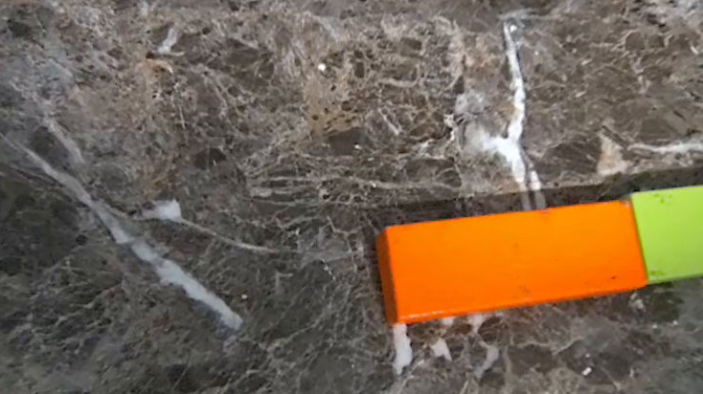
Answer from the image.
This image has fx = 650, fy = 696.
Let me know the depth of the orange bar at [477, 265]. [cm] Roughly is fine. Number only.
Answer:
21
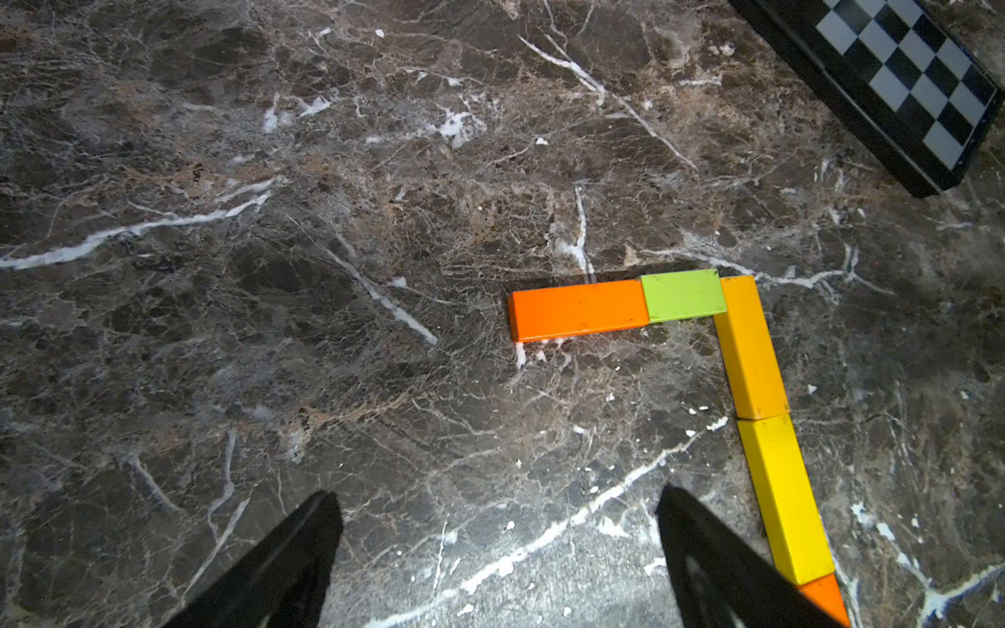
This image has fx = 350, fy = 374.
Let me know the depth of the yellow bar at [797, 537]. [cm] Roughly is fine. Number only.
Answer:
22
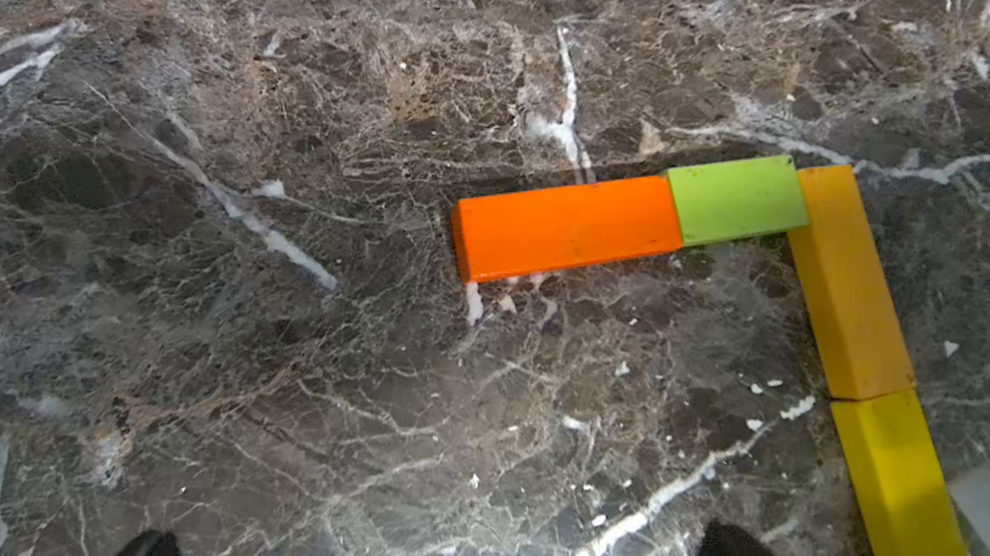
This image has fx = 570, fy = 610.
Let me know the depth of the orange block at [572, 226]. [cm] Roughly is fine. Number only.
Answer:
22
